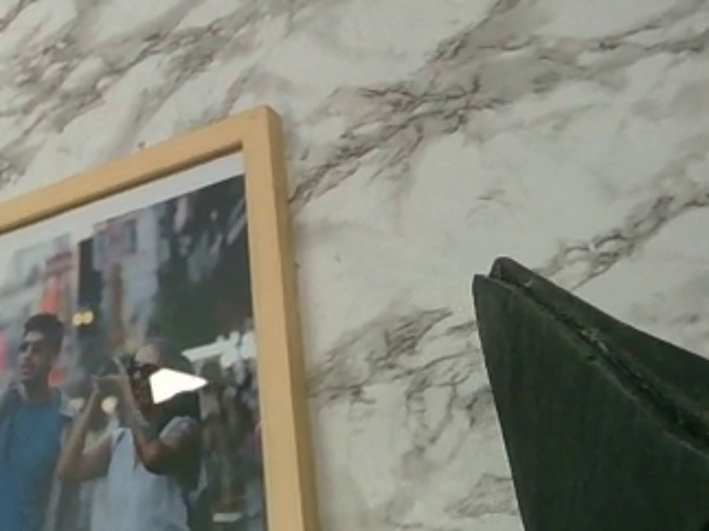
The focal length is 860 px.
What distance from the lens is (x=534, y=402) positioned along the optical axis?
0.417 ft

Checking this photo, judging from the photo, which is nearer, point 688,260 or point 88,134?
point 688,260

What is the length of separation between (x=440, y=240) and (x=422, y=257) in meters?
0.01

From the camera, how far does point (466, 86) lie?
0.51m

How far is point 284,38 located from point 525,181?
203 millimetres

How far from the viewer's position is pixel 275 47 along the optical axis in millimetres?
578

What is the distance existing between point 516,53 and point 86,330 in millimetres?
328

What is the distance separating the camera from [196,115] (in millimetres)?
590

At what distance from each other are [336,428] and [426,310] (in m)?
0.08

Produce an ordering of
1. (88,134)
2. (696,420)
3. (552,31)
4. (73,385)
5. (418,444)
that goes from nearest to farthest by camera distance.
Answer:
(696,420), (418,444), (552,31), (73,385), (88,134)

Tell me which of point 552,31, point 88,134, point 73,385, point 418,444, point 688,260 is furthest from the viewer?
point 88,134

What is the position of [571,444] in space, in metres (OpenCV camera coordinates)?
(0.027, 0.022, 0.114)

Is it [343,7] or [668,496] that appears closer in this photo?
[668,496]

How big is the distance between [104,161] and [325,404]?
0.26 m

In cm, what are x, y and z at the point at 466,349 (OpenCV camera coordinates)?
(5.7, 4.3, 46.3)

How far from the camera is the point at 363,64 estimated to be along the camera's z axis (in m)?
0.54

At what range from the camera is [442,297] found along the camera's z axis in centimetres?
47.7

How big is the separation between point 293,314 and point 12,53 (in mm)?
388

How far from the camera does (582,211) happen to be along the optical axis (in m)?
0.46

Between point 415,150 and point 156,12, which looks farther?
point 156,12

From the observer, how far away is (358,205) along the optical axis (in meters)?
0.51

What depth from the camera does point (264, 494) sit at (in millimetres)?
480

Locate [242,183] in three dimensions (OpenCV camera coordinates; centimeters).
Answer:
(-7.2, -5.3, 54.5)
